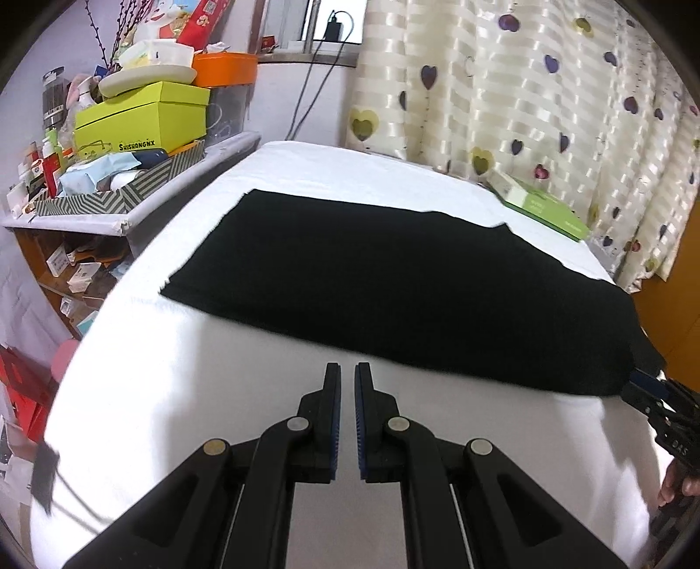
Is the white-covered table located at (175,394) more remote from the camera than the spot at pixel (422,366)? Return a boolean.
False

